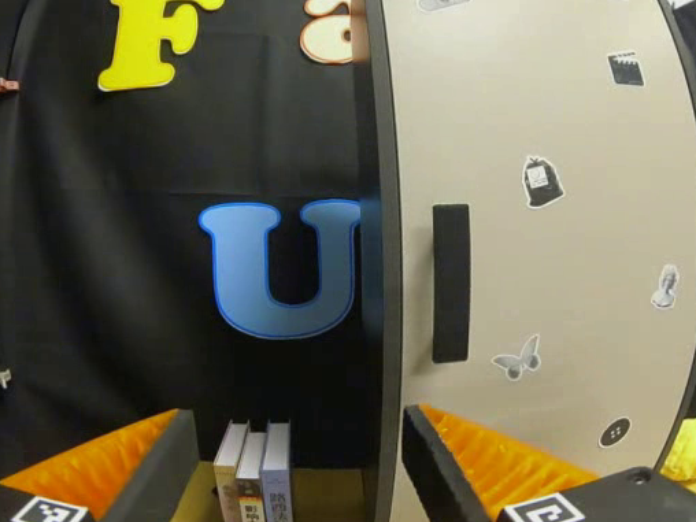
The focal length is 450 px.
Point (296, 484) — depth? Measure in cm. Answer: 80.2cm.
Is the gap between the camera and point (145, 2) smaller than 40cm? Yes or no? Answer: no
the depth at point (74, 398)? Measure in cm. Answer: About 79.7cm.
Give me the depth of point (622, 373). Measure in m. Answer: Approximately 0.407m.
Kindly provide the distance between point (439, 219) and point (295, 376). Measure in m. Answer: Estimated: 0.603m.
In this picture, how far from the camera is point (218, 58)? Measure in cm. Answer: It's roughly 78.7cm from the lens.
